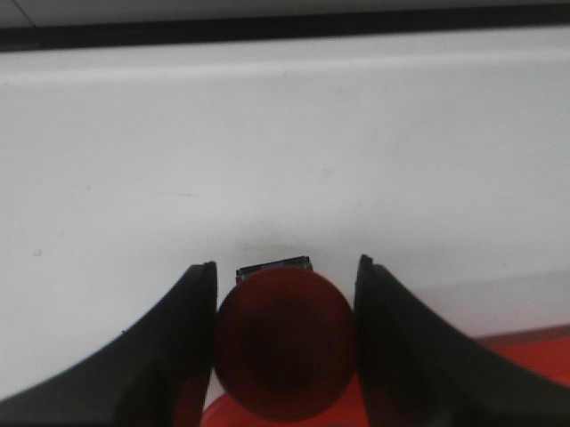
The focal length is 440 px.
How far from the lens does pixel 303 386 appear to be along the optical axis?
107mm

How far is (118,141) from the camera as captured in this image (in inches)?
9.93

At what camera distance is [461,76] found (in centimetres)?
27.5

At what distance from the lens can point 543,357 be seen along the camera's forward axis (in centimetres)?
21.4

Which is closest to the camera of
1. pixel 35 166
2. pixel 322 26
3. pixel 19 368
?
pixel 19 368

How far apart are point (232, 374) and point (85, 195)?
0.570 feet

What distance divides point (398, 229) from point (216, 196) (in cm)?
10.7

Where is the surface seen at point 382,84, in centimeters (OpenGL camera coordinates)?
(6.0, 6.8, -27.1)

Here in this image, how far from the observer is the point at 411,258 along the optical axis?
9.88 inches

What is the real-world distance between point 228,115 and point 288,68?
0.05 meters

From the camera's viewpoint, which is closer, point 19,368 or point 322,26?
point 19,368

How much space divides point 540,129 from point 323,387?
0.24 meters

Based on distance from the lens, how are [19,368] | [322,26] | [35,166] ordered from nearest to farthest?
1. [19,368]
2. [35,166]
3. [322,26]

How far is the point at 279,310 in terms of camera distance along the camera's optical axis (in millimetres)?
110

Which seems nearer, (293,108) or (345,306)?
(345,306)

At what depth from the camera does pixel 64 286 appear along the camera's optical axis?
0.23 metres

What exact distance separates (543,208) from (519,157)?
0.03 meters

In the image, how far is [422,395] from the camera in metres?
0.07

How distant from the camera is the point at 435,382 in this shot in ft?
0.23

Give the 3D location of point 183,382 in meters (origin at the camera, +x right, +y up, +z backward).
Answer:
(-0.020, -0.038, -0.088)

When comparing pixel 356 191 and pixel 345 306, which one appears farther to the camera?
pixel 356 191

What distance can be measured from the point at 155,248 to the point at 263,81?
0.384ft

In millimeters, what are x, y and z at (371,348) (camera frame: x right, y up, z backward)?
(20, -37, -104)
